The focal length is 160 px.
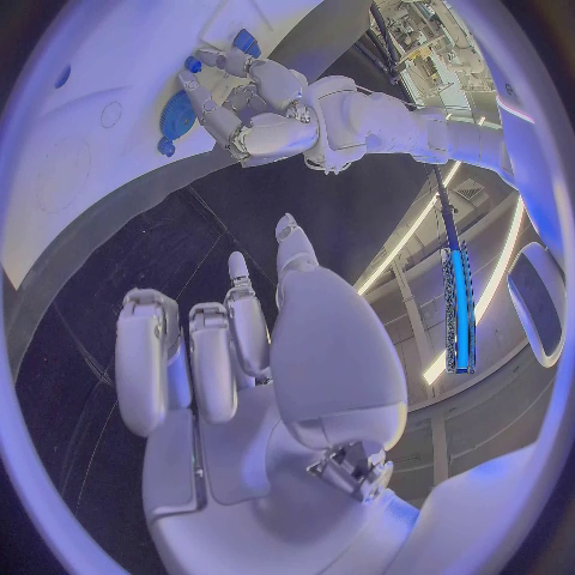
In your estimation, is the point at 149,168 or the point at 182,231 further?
the point at 182,231

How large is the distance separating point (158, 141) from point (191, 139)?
0.274 ft

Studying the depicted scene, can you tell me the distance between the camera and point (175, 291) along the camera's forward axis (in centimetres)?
65.5

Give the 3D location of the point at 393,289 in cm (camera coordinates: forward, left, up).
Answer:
(242.2, -192.7, -3.8)

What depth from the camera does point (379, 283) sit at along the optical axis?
9.002ft

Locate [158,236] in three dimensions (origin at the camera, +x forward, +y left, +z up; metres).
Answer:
(0.587, 0.555, 0.180)

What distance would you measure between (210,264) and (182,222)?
22.8cm

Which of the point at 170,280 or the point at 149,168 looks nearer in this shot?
the point at 149,168

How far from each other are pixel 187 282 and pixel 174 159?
583mm

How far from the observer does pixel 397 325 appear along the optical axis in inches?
86.22

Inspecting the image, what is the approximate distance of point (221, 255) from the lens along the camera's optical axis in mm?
860

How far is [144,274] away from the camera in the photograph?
1.781 feet

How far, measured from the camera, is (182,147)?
8.26 inches

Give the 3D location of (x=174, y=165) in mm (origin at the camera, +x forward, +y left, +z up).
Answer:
(226, 199, 178)

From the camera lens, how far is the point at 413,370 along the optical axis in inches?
66.03

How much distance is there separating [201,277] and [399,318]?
2.728 metres

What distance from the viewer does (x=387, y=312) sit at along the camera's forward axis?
2438mm

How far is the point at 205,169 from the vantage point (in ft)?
1.134

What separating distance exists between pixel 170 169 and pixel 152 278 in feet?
1.730

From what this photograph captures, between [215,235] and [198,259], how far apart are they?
0.150 metres
